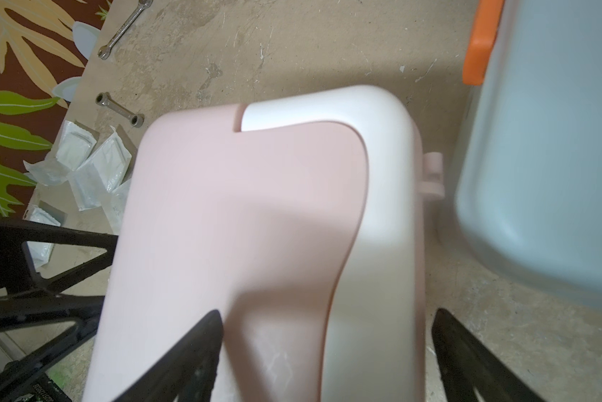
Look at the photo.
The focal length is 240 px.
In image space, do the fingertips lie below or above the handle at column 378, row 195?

below

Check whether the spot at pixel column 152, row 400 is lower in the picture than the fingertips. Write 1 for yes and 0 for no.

1

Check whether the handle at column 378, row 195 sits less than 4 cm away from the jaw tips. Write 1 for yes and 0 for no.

0

